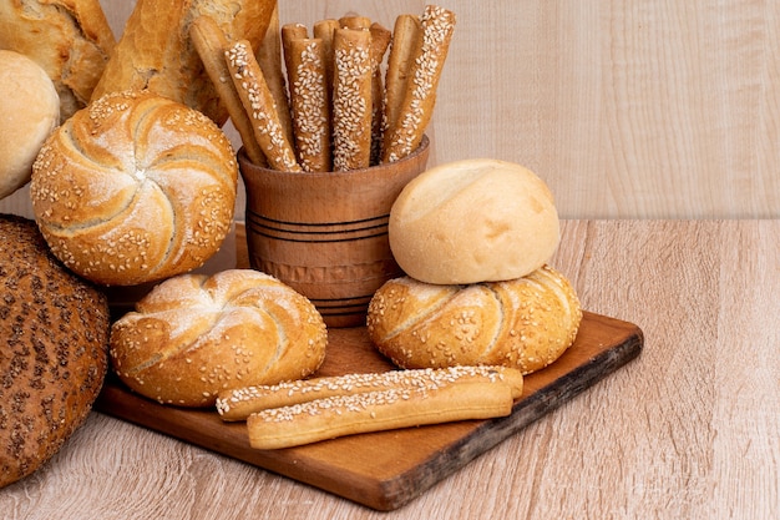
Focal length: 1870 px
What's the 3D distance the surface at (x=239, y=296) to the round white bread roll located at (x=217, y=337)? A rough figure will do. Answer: Approx. 0.03 m
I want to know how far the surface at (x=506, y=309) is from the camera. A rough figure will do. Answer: Approx. 0.90 m
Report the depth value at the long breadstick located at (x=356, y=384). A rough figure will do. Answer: Approx. 0.87 m
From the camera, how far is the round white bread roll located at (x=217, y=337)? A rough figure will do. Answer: Approx. 0.88 m
